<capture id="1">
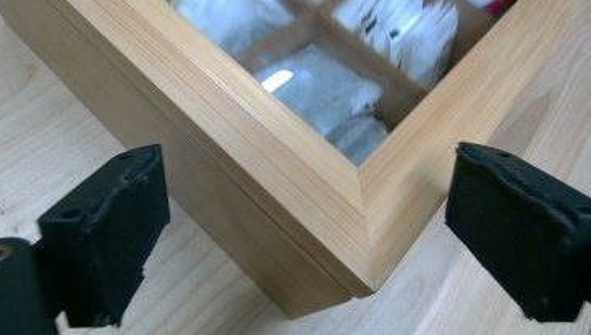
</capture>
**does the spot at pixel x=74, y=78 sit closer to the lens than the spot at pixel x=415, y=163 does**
no

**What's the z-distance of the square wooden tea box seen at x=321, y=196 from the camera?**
roughly 3.7 in

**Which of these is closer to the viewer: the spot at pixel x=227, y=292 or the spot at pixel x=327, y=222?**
the spot at pixel x=327, y=222

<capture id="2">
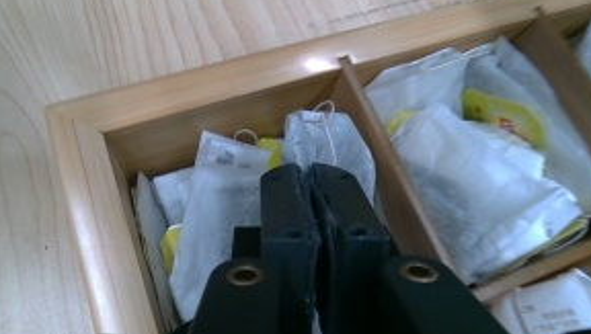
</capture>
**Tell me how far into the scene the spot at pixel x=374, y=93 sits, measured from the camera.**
roughly 5.4 in

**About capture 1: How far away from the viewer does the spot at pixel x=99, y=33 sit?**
roughly 4.1 in

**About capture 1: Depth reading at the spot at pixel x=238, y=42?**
roughly 5.8 in

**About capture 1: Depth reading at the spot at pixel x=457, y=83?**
roughly 4.9 in

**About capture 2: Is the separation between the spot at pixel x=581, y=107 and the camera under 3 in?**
no

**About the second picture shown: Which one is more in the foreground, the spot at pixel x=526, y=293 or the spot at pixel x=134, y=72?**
the spot at pixel x=526, y=293

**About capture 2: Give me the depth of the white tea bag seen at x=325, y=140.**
roughly 4.1 in

